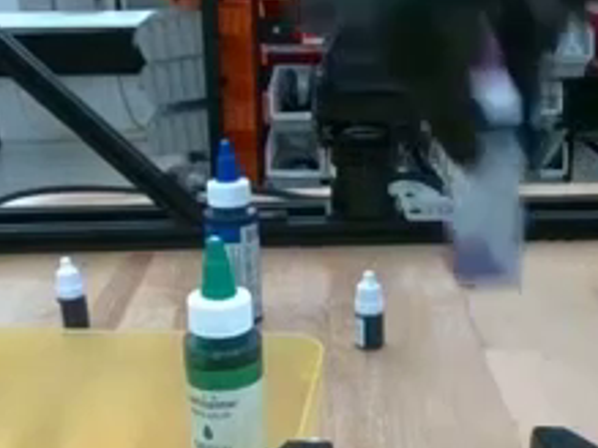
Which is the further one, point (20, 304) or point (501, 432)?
point (20, 304)

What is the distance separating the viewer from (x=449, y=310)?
59.9cm

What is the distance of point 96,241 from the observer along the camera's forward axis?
75.0cm

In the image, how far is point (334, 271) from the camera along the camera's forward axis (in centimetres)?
67.9

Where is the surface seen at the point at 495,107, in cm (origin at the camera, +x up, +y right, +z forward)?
(5.3, 9.1, 40.9)

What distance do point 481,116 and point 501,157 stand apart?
0.02 meters

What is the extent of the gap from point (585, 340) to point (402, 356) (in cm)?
11.9

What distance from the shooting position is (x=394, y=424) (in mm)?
454

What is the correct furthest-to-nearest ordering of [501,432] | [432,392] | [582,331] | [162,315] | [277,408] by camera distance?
[162,315] > [582,331] > [432,392] > [501,432] > [277,408]

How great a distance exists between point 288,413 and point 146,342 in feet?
0.24

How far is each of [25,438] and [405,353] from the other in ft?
0.74

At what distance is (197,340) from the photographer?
14.48 inches

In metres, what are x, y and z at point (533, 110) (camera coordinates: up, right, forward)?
(0.054, 0.114, 0.426)

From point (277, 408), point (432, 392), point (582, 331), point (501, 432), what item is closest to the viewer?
point (277, 408)

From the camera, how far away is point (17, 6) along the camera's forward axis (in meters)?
4.87

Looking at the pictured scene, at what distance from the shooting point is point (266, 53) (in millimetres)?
2567

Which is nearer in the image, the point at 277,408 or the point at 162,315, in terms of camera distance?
the point at 277,408

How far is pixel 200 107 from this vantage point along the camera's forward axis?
2.77m

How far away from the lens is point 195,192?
759mm

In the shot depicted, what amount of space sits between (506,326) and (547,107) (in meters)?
0.18

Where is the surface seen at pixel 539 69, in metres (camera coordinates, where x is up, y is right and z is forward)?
(0.073, 0.116, 0.424)

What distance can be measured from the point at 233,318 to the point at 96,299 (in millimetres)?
306
